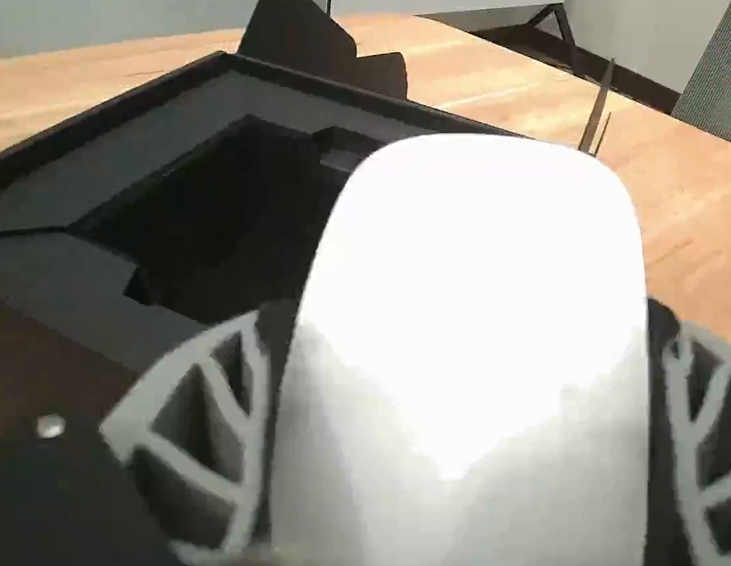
Could you estimate how far point (x=162, y=270) is from the camera? 312 mm.
How much distance lies between point (x=335, y=366) and point (x=308, y=500), point to point? 19 mm.
Can you tell how far point (x=335, y=366) is from the camera? 104 mm.
Point (x=213, y=464) vs point (x=140, y=285), which is nearer the lens? Point (x=213, y=464).
How far away from the viewer does point (x=308, y=500) sit? 100 mm.
Camera distance of point (x=617, y=388)? 97 mm.
Let me check the distance from point (x=361, y=268) to point (x=213, y=464). 37 mm.
